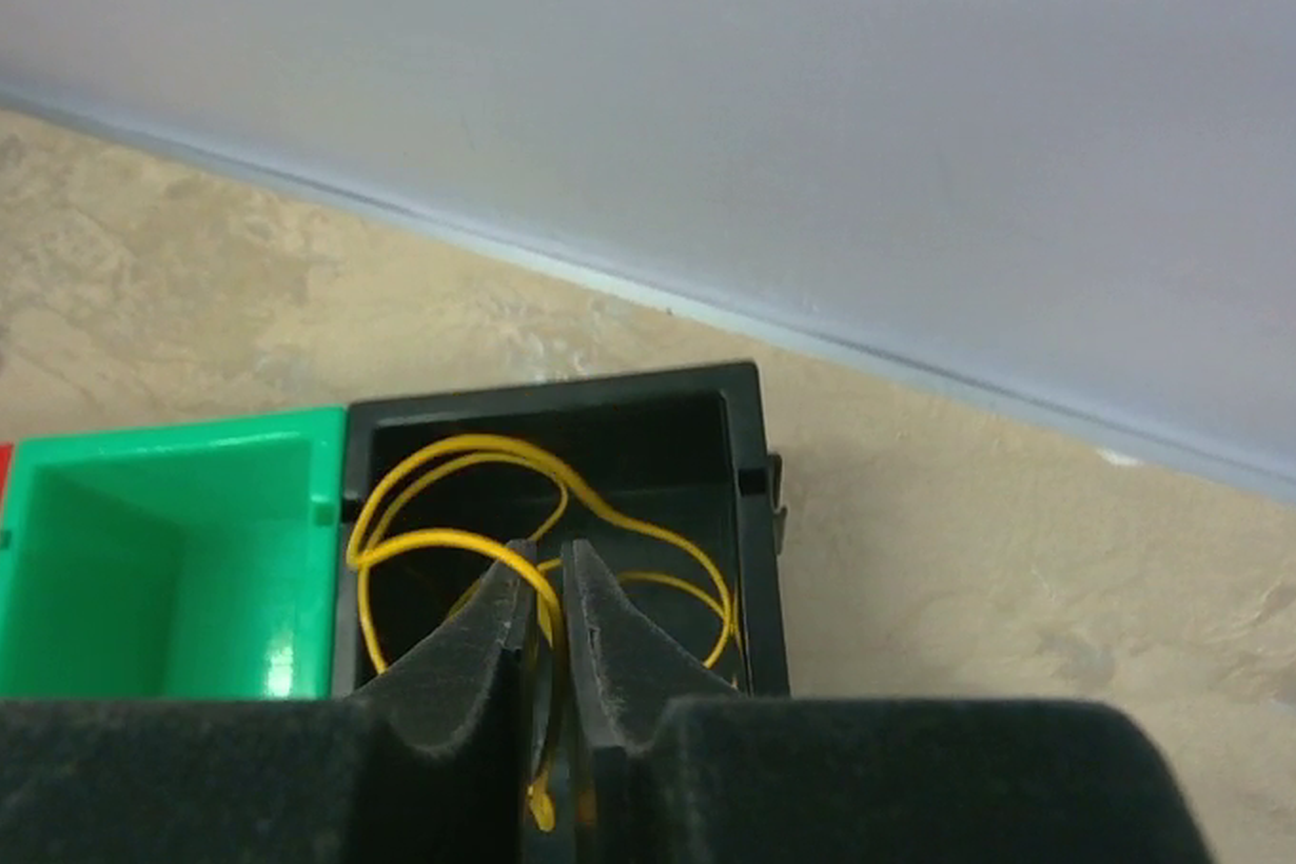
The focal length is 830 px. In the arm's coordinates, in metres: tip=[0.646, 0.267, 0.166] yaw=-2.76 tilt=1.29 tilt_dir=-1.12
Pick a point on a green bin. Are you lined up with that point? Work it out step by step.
Green bin: pixel (168, 531)
Where the gripper would land, going straight down: (648, 671)
Offset right in the image ≈ -0.182 m
Offset up in the image ≈ 0.057 m
Image right, in the arm's axes = (cos(yaw), sin(yaw)) = (cos(-2.76), sin(-2.76)) = (-0.928, -0.372)
Image up, in the arm's axes = (-sin(yaw), cos(yaw)) = (0.372, -0.928)
Move = offset right × image right + offset up × image up = -0.182 × (-0.928, -0.372) + 0.057 × (0.372, -0.928) = (0.190, 0.015) m
Goal = tip + move = (0.646, 0.267) + (0.190, 0.015) = (0.836, 0.282) m
Length of the move = √(0.190² + 0.015²) = 0.191 m
Lined up (within 0.02 m)? 0.191 ≥ 0.02, so no
